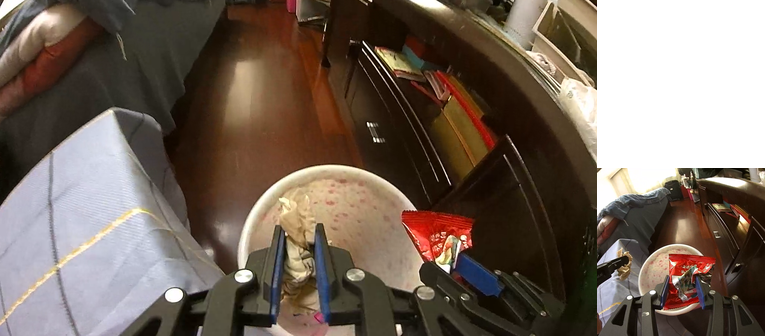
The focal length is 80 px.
[request] Could you estimate how far the dark wooden dresser at (747, 232) is from the camera, in mm? No need to be exact. Digits only.
[reply] 183
[request] Is the spot at (654, 241) or is the spot at (744, 259) the farther one from the camera?
[reply] spot at (654, 241)
[request] Which one is deeper in the image, the spot at (653, 304) or the spot at (697, 213)?
[reply] spot at (697, 213)
[request] depth of the spot at (691, 191)
Give it in mm. No need to be exact. Digits only.
[reply] 1477
[request] Find the real distance, not the image one, between the dark wooden dresser at (747, 232) and the spot at (732, 264). Give it in mm. No need to be exact. Digits only.
[reply] 219
[request] Camera distance of the spot at (732, 264), in mm? No need to be exact. Digits only.
[reply] 351
